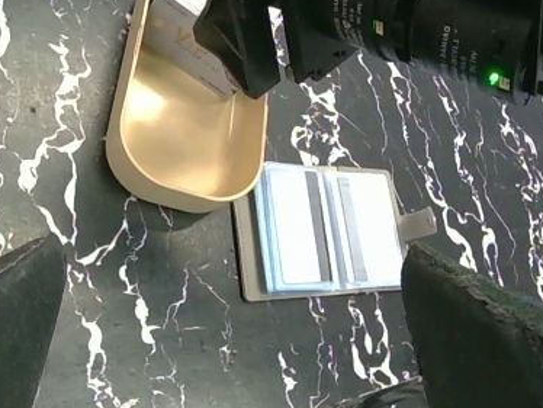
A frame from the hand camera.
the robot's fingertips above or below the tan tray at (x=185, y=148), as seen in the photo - below
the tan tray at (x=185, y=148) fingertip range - 264 mm
